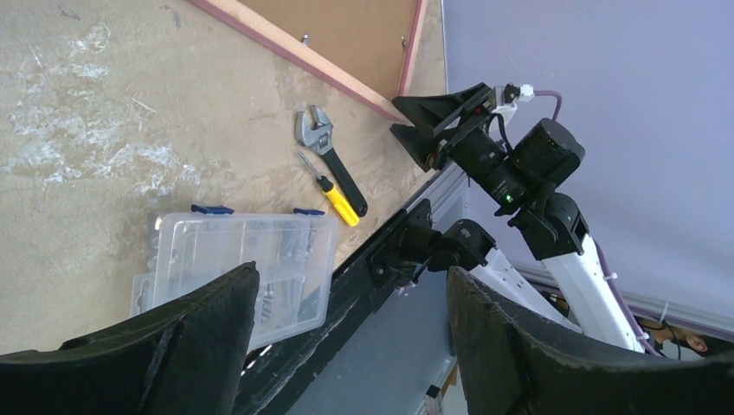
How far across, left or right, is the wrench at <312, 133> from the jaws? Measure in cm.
Left 6 cm.

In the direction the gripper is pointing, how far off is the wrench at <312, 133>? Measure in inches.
10 in.

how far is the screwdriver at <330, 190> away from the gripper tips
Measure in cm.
32 cm.

